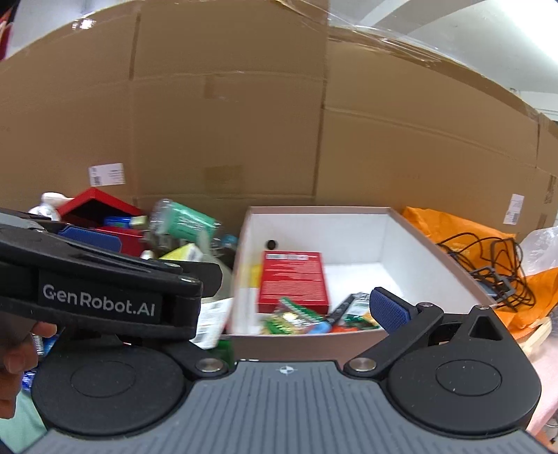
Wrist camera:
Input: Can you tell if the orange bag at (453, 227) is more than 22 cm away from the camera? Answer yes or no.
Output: yes
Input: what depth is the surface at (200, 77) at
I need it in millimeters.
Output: ~364 mm
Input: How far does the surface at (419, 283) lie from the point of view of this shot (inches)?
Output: ~14.0 in
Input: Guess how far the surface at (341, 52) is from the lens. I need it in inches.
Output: ~14.8 in
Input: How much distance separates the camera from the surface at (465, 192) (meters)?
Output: ~0.491 m
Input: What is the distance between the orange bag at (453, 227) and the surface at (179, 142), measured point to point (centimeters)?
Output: ~57.1 cm
